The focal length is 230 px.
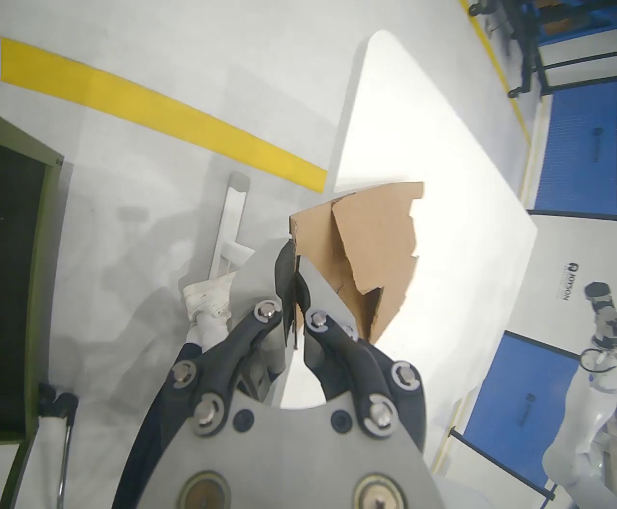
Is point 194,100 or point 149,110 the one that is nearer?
point 149,110

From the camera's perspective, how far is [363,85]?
0.660 feet

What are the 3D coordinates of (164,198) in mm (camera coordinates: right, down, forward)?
(-386, -176, 670)

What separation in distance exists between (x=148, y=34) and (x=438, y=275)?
2.999 ft

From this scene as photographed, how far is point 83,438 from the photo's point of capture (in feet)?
2.137

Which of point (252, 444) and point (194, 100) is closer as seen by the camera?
point (252, 444)

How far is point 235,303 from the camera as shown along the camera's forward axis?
103mm

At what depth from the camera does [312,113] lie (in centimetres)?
88.2

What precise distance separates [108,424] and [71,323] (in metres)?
0.368

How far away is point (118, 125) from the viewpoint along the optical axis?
0.578 m

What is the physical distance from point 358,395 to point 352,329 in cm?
2.8

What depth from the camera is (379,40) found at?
7.85 inches

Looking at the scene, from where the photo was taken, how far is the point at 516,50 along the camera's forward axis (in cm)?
190.8

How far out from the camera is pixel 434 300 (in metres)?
0.376

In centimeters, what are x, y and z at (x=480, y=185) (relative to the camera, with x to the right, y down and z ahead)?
(32.2, -12.7, 38.3)

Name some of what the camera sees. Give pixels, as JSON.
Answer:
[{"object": "carton", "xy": [370, 240]}]

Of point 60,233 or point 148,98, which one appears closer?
point 60,233

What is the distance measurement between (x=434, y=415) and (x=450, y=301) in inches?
14.00
